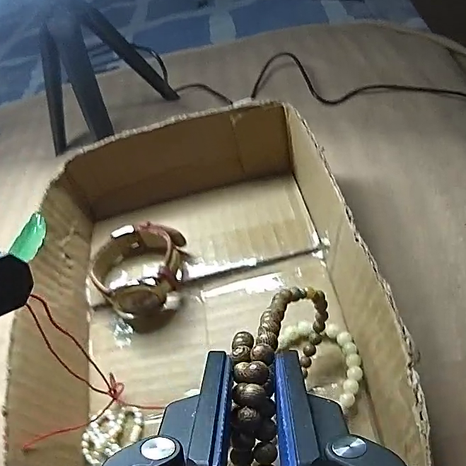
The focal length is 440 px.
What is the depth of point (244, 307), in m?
0.253
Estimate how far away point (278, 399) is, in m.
0.100
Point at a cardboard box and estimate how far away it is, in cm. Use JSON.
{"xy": [243, 178], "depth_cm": 31.3}
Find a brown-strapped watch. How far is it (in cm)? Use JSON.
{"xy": [141, 296], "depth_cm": 24.6}
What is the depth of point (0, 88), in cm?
56.6
